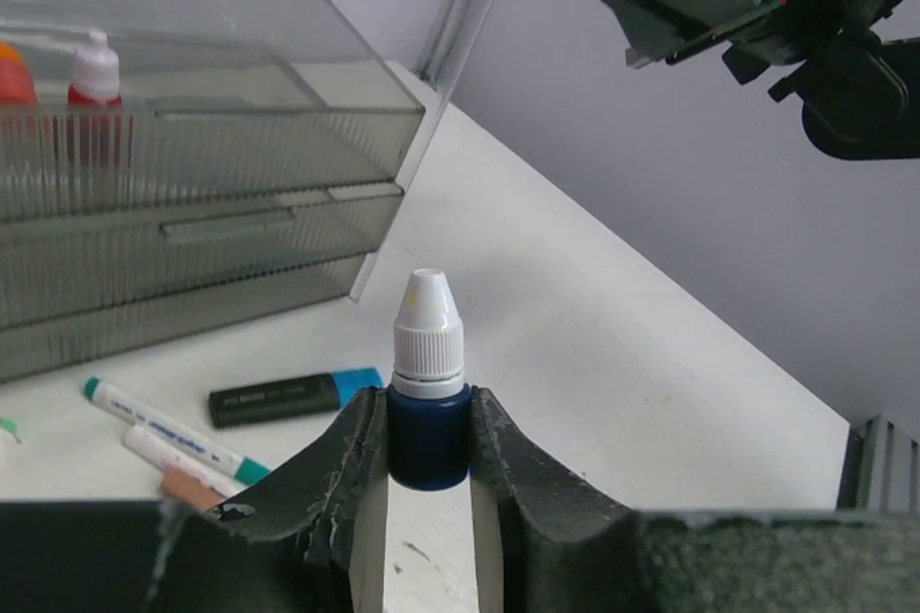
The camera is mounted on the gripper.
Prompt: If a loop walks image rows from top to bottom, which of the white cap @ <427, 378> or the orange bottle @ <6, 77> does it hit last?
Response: the white cap

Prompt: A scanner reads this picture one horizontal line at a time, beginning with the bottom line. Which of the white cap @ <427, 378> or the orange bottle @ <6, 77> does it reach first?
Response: the white cap

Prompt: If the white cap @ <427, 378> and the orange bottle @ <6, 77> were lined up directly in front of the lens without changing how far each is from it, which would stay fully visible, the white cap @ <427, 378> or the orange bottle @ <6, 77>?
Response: the white cap

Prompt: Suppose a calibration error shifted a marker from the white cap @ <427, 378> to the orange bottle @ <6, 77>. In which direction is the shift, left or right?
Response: left

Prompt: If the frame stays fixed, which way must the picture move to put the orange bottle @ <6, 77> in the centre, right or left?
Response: right

